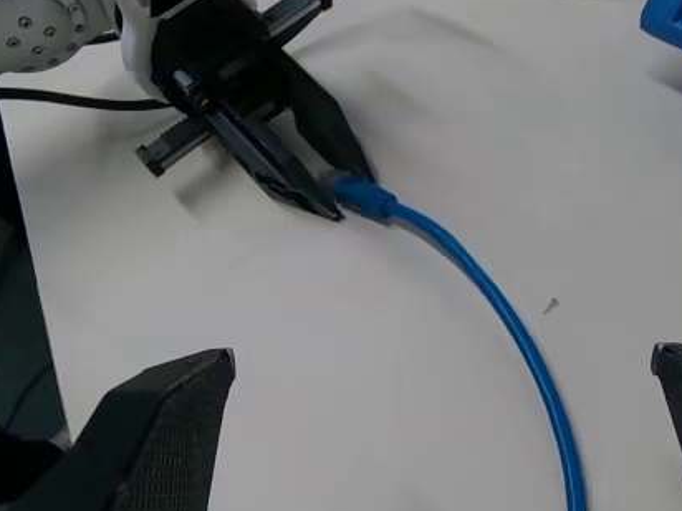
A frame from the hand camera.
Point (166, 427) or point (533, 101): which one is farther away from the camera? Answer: point (533, 101)
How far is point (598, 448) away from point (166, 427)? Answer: around 142 mm
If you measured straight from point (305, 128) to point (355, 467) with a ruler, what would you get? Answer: around 154 mm
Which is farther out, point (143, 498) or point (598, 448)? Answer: point (598, 448)
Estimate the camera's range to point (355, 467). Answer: around 199 mm
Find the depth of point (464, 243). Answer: around 238 mm
